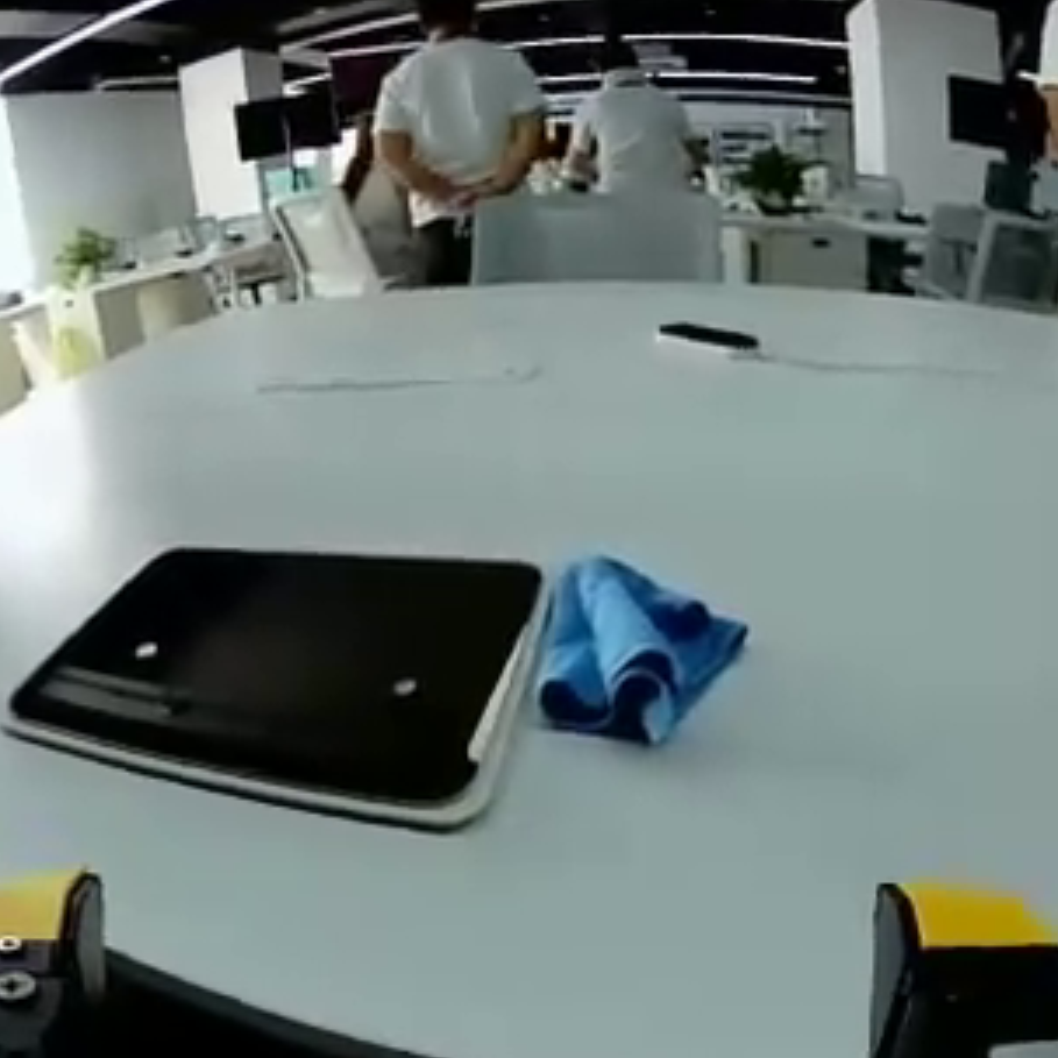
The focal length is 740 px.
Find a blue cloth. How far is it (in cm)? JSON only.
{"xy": [640, 647], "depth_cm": 24.0}
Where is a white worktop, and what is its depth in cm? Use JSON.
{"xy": [1042, 654], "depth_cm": 24.8}
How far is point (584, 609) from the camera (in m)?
0.31
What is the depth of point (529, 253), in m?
1.28
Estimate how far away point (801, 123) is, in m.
4.85
